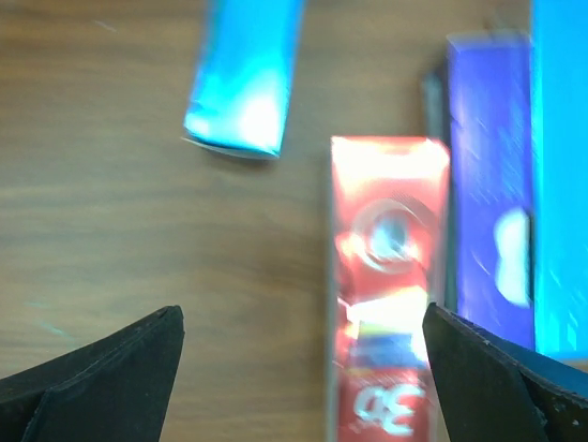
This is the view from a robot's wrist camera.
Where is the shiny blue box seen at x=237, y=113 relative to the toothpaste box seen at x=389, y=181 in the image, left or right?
left
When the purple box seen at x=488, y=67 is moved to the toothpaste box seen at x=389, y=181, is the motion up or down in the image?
down
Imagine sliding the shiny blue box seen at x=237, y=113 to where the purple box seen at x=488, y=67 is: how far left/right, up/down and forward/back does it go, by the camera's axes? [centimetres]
right by 11.9 cm, up by 2.5 cm, forward by 0.6 cm
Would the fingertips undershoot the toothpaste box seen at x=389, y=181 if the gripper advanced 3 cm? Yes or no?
yes
